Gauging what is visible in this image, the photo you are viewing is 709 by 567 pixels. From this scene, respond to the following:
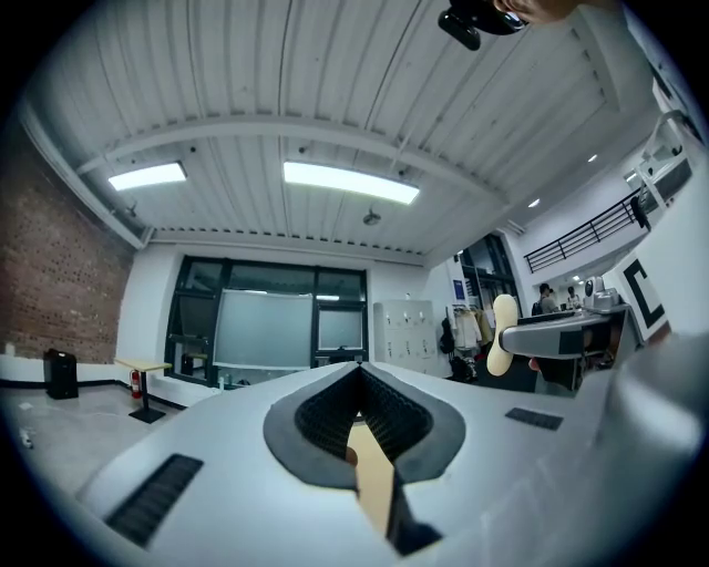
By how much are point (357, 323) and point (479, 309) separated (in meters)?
2.521

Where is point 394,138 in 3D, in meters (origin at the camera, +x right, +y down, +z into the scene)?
(0.323, -1.228, 1.147)

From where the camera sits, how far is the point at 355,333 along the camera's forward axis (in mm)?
2804

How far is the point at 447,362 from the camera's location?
2.632 meters

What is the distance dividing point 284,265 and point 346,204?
161.3 centimetres

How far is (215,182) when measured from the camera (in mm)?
1374

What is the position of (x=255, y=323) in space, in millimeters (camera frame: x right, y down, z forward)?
(-1602, 651, 2366)

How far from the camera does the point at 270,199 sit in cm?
177.6

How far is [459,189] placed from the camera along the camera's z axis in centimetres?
164.8

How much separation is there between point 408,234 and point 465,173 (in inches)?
51.07

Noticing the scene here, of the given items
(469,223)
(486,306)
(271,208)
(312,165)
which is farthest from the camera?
(486,306)

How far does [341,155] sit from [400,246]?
76.06 inches

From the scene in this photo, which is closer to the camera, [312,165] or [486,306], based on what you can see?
[312,165]

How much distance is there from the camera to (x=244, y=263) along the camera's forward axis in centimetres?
264.7

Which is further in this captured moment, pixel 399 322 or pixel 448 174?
pixel 399 322

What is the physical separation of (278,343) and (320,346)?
2.183 ft

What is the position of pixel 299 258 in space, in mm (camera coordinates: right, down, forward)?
(-965, -409, 2719)

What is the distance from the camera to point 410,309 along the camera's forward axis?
7.782ft

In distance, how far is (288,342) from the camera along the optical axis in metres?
2.429

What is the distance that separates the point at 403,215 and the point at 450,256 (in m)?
1.254

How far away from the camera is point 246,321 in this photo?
233.3 centimetres

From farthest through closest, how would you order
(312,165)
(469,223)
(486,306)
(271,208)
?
(486,306), (469,223), (271,208), (312,165)

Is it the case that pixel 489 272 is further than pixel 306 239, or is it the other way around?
pixel 489 272
